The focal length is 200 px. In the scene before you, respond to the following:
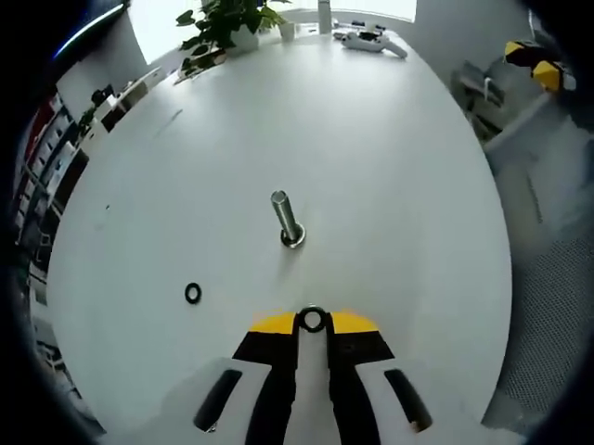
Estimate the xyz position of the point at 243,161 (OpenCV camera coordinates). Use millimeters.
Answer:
(-74, -72, 208)

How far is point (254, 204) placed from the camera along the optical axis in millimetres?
181

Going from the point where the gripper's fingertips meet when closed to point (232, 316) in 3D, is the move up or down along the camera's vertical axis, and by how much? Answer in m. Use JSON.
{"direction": "down", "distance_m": 0.025}

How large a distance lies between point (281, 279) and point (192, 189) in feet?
0.494

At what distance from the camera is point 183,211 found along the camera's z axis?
186mm

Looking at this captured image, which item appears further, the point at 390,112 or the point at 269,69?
the point at 269,69

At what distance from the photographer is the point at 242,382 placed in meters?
0.048

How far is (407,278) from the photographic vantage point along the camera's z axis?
0.140m

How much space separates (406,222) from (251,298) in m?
0.147

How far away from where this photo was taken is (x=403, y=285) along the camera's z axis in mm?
138

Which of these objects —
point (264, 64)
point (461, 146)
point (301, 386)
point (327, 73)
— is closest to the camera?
point (301, 386)

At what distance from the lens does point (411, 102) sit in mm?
252

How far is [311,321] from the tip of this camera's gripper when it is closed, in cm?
2.2

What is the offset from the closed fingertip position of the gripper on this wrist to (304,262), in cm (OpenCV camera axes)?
(0.0, -2.0, 2.9)

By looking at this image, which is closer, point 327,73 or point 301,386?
point 301,386

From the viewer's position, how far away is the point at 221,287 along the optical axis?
14.8cm

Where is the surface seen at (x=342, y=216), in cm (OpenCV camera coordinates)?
(2.9, -0.7, 16.8)

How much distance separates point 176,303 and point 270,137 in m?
0.213

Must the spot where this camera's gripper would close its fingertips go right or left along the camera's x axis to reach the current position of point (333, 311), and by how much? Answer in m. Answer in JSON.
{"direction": "right", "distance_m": 0.022}

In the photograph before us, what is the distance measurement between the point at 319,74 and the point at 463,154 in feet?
0.997

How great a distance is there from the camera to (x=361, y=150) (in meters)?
0.201

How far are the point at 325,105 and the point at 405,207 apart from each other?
19.0 centimetres

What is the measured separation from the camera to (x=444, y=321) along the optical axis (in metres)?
0.120

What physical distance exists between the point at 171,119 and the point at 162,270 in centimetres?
34.5

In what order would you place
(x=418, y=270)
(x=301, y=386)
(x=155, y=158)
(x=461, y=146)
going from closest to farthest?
(x=301, y=386) < (x=418, y=270) < (x=461, y=146) < (x=155, y=158)

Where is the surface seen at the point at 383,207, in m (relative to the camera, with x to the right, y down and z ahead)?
(0.069, -0.016, 0.169)

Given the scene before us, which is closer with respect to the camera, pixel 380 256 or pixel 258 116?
pixel 380 256
